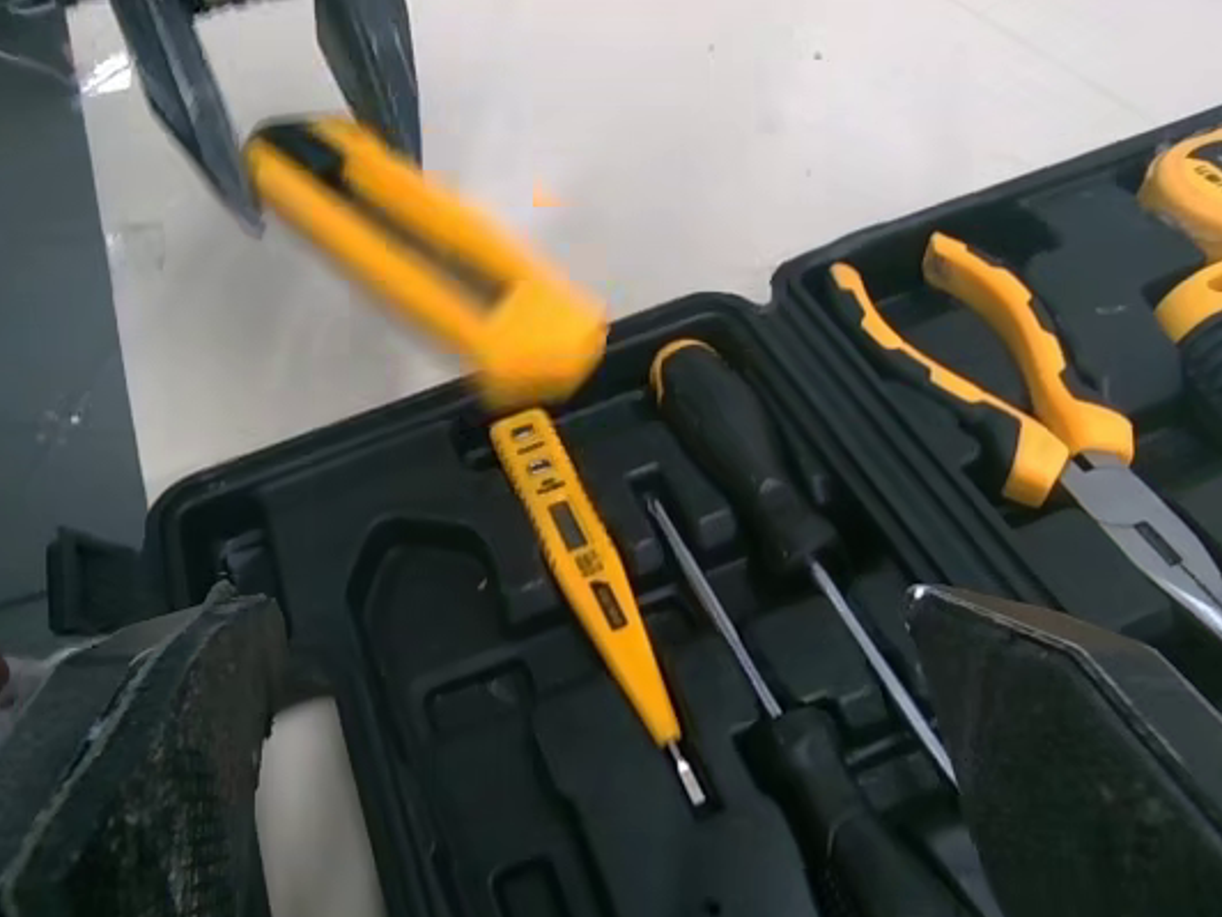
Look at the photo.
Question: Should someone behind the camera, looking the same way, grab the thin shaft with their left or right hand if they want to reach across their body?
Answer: Left

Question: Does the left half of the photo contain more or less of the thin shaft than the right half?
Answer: Less

